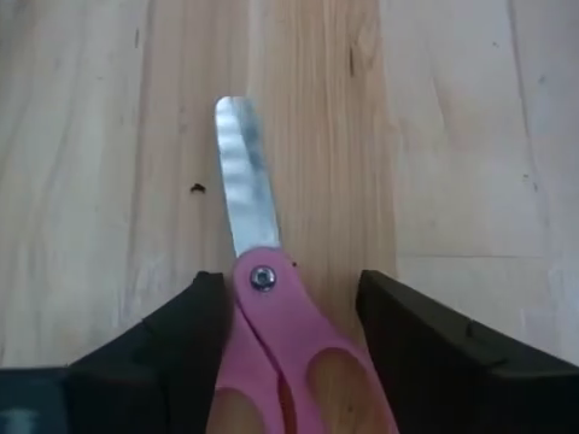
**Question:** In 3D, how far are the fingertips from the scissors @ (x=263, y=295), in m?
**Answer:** 0.016 metres

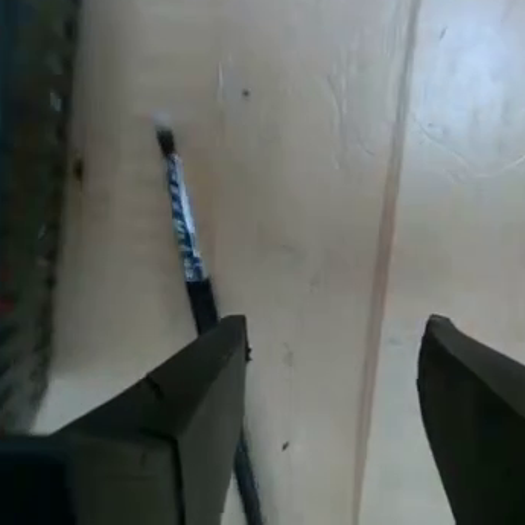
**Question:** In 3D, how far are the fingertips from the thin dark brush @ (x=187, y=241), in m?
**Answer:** 0.043 metres

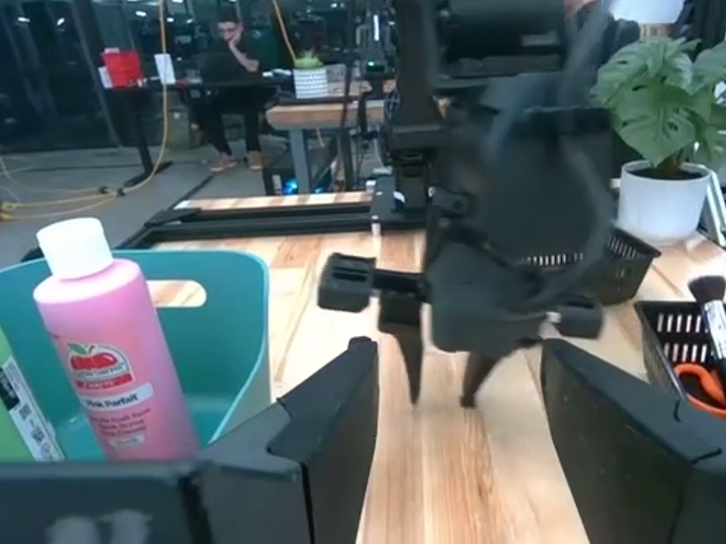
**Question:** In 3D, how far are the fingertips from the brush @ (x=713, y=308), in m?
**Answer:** 0.310 metres

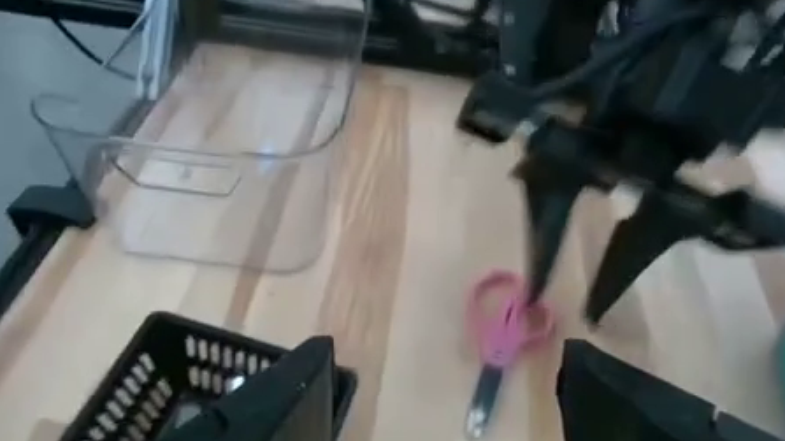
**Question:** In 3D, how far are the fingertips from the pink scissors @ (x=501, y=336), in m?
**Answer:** 0.260 metres

